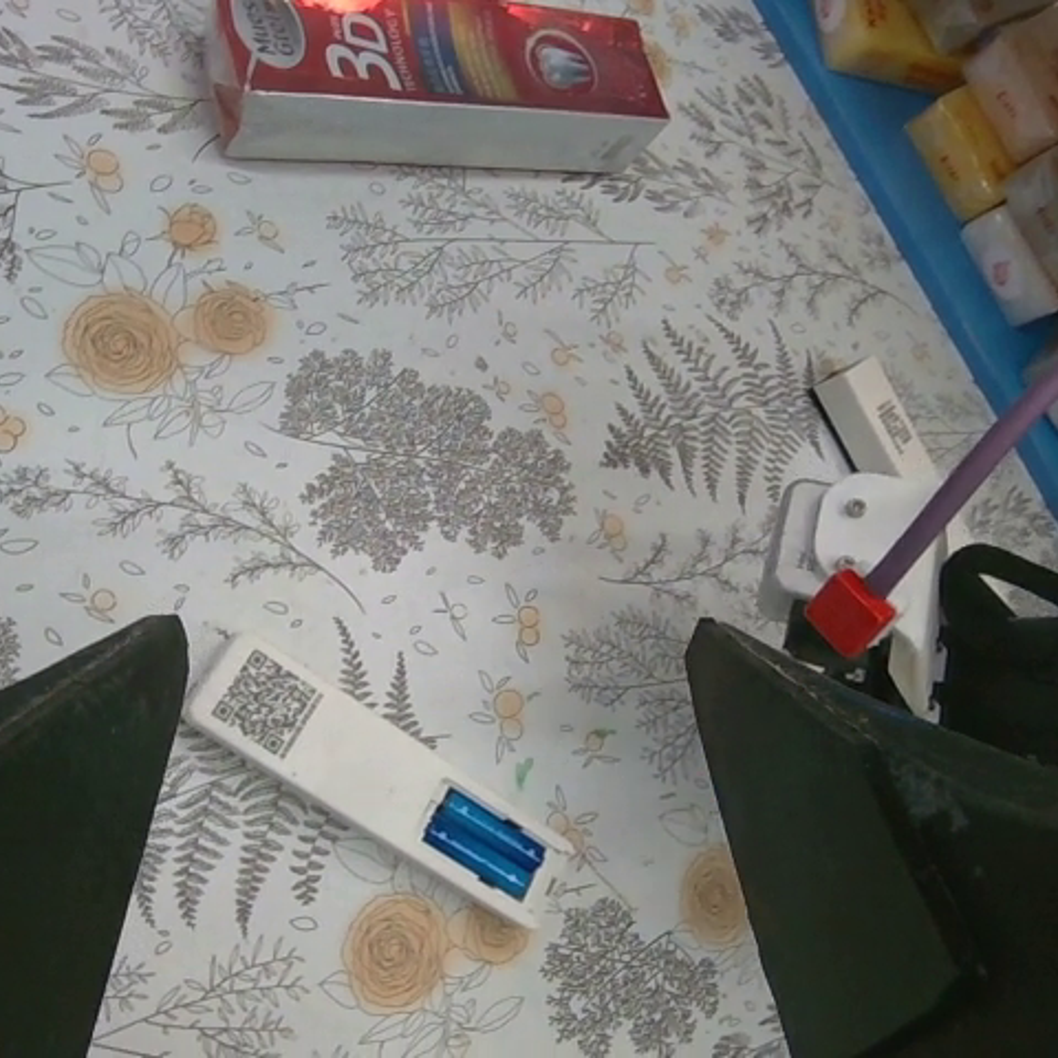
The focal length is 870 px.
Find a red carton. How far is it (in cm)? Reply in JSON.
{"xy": [411, 82], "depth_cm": 33.9}
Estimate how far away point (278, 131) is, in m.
0.331
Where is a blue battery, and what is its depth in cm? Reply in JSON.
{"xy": [455, 843], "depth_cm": 30.1}
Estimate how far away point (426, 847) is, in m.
0.297
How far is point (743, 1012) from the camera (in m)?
0.360
